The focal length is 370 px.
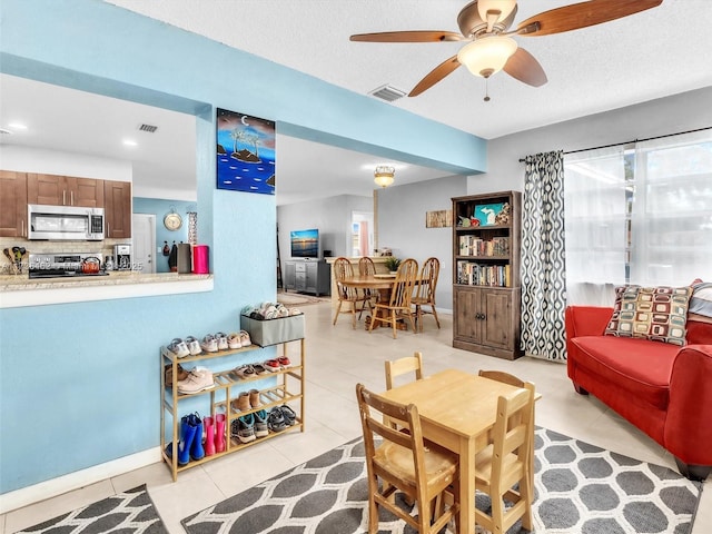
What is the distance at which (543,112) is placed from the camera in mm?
3666

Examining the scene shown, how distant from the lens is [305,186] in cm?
774

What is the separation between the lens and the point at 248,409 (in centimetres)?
229

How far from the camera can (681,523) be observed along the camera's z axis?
64.9 inches

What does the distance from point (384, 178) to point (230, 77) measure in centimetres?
354

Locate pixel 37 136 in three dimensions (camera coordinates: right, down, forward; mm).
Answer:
(-3649, -1496, 4230)

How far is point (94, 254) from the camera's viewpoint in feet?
17.9

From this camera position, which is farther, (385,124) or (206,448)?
(385,124)

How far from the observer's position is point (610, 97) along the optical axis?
3.28 metres

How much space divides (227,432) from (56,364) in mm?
951

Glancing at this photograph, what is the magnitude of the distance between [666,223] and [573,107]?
1.35 m

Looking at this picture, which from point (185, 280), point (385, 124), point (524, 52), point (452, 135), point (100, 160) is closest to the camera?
point (524, 52)

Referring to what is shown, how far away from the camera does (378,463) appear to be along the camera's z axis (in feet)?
4.98

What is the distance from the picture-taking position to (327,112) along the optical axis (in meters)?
2.95

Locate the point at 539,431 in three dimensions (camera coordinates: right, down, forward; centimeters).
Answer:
(124, 111, 251)

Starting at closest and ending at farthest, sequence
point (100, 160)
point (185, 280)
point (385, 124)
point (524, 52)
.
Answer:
point (524, 52), point (185, 280), point (385, 124), point (100, 160)

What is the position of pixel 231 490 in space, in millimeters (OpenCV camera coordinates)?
(-640, 1151, 1907)

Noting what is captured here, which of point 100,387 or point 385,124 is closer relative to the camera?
point 100,387

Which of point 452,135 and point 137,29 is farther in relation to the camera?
point 452,135

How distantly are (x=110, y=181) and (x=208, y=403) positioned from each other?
4427mm

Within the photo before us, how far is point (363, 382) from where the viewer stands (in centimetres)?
345

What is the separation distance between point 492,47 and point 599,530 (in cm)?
219

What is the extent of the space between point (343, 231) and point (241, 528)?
25.4 ft
